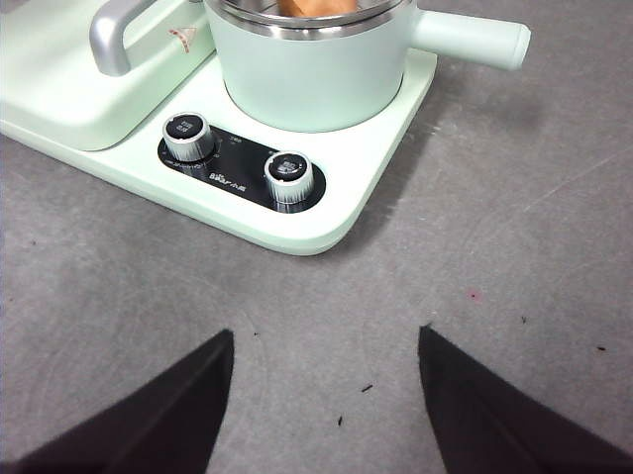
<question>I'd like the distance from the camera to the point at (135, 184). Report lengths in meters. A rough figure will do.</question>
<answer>I'd estimate 0.34 m.</answer>
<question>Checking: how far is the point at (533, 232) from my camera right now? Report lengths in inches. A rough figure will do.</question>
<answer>The camera is 14 in from the point at (533, 232).</answer>
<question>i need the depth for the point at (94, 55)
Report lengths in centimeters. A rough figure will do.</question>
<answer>Approximately 33 cm.</answer>
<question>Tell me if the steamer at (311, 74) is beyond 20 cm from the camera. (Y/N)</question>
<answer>Y</answer>
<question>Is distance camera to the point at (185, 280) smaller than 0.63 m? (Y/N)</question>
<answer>Y</answer>
